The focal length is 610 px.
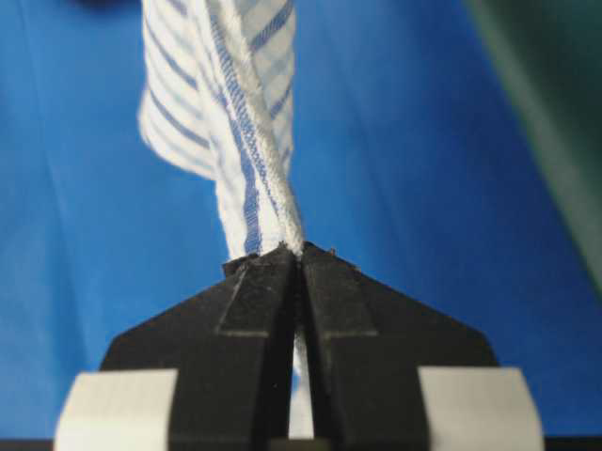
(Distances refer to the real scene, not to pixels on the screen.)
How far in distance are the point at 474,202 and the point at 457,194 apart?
1.7 cm

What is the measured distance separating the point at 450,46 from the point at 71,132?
360mm

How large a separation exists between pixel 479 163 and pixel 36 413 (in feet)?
1.375

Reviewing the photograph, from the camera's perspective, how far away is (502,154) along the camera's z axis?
559 mm

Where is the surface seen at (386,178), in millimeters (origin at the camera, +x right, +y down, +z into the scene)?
(78, -49, 538)

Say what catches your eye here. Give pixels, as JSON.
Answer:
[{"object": "towel", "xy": [240, 122]}]

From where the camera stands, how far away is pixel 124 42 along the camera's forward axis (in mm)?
550

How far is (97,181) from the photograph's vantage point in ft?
1.656

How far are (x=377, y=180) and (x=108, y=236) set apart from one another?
0.232 metres

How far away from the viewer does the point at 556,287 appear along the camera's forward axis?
0.521 m

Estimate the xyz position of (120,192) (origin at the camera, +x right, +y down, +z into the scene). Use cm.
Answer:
(-14.5, -3.5, 50.4)

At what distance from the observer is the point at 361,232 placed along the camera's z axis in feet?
1.705

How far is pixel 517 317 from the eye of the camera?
1.667ft

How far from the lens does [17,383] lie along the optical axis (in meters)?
0.449

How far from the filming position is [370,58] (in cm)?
57.7
